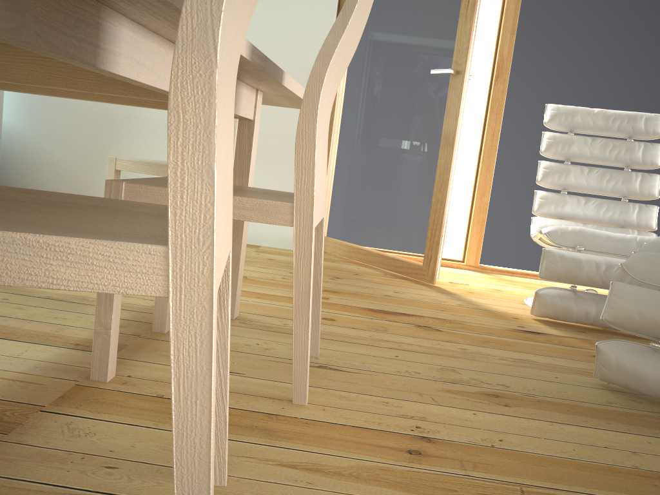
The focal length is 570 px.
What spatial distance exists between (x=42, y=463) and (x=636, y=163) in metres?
2.81

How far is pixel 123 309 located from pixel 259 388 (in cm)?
68

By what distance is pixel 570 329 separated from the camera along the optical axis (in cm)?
225

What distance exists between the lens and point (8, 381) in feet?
3.89

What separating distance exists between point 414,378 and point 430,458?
42cm

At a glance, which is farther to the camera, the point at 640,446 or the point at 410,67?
the point at 410,67

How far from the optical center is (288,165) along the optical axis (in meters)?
3.25

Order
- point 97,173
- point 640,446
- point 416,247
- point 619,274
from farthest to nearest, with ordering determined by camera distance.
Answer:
point 97,173, point 416,247, point 619,274, point 640,446

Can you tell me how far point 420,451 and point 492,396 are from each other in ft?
1.35

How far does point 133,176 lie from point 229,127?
2764 millimetres

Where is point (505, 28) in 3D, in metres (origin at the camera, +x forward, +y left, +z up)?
(3.21, -0.99, 1.13)

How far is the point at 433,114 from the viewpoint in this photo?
275cm

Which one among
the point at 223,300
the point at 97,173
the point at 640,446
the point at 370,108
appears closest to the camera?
the point at 223,300

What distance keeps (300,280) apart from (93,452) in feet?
1.64

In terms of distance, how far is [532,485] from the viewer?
3.41 ft

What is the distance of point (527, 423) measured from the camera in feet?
4.28

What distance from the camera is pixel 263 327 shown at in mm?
1776

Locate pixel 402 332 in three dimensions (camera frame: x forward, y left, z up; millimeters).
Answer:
(1913, -243, -341)

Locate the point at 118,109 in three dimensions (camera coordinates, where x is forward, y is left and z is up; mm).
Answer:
(3280, 1212, 692)

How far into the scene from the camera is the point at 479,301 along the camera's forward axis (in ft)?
8.36

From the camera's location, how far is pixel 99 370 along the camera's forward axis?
124 cm

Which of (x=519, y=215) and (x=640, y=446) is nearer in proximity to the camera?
(x=640, y=446)

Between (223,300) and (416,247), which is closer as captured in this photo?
(223,300)
